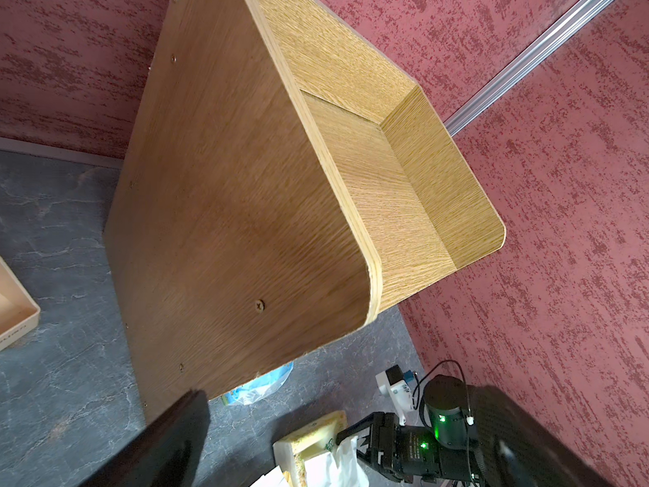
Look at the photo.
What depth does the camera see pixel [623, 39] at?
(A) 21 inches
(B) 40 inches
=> A
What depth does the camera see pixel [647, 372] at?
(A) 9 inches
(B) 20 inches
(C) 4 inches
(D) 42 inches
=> B
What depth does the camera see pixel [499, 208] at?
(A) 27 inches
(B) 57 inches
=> A
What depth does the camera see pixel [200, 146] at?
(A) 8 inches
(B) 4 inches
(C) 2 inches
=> A
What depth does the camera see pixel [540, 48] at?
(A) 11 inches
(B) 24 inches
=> B
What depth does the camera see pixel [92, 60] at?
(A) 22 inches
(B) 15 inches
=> B
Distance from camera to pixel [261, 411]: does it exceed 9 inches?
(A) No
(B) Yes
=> B
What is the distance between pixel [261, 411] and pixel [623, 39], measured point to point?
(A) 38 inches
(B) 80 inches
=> A
